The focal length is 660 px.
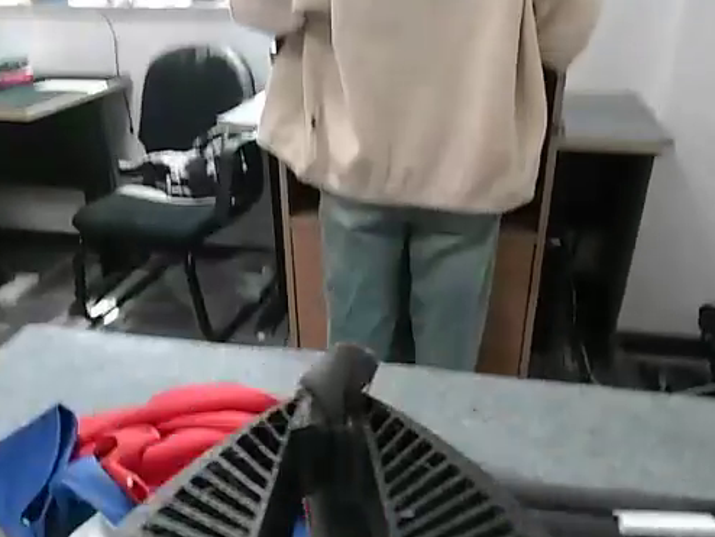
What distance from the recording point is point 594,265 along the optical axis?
204.8cm

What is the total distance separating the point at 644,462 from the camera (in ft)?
1.84

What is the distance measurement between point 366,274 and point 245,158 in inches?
36.35

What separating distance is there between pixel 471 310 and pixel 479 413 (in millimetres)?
584

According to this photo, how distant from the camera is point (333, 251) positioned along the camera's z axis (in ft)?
3.90

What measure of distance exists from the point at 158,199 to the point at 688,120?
153.3 cm

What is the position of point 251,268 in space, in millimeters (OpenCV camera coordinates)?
(-392, 0, 2429)

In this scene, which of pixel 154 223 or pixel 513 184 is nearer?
pixel 513 184

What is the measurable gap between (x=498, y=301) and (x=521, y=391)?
0.75 m

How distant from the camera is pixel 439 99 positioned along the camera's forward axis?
1003mm

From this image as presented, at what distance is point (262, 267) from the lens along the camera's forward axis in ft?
7.98

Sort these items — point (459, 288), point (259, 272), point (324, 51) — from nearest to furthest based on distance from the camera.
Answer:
point (324, 51), point (459, 288), point (259, 272)

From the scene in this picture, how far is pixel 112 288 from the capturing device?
88.61 inches

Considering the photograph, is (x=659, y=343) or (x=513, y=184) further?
(x=659, y=343)

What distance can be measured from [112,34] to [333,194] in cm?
145.3

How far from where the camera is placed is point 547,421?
60.9 cm

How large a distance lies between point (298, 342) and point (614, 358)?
41.90 inches

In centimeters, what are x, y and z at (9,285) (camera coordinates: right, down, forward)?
(-121.5, 6.1, 232.3)

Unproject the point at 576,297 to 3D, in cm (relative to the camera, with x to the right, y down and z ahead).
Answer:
(70.6, 9.3, 211.5)

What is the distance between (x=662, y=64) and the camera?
1784 mm

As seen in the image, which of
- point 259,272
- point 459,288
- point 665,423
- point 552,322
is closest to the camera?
point 665,423

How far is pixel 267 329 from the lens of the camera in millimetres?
2052

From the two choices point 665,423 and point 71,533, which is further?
point 665,423
